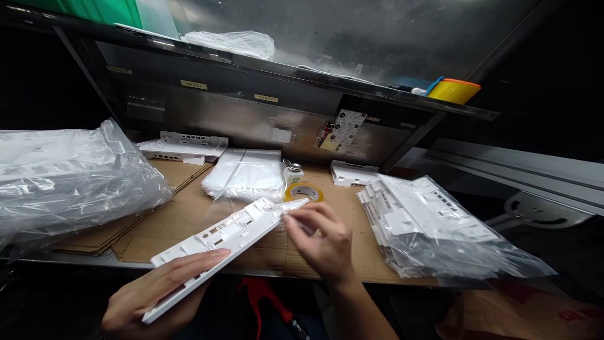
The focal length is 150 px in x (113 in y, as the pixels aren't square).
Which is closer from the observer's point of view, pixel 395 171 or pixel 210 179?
pixel 210 179

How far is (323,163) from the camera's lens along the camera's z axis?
0.677 m

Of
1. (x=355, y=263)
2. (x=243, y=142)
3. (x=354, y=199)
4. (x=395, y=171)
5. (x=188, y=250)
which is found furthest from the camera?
(x=395, y=171)

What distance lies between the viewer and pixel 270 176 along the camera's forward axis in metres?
0.457

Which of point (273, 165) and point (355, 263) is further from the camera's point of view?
point (273, 165)

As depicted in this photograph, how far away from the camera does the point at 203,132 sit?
0.653m

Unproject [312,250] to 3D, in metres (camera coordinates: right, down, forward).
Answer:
(0.015, 0.123, 0.175)

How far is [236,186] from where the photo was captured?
39.9cm

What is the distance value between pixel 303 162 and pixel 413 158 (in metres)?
0.600

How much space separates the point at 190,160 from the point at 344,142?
0.565m

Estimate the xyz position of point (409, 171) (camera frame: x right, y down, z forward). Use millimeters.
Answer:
(627, 2, 841)

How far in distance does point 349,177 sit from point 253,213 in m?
0.389

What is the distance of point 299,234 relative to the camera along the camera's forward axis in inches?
7.40

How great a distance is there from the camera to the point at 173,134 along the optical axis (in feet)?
1.794

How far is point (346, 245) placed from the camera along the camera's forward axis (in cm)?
17.1

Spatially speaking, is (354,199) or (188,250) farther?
(354,199)

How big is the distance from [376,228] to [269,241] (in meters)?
0.281

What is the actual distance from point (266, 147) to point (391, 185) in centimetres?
47.1

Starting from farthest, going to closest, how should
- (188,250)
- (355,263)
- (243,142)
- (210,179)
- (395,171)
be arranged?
(395,171) → (243,142) → (210,179) → (355,263) → (188,250)

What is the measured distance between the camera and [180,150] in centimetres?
47.6

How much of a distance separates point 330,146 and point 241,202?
0.436 m

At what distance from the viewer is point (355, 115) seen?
0.512 meters

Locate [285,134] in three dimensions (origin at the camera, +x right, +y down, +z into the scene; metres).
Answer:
(-0.055, -0.184, 0.559)
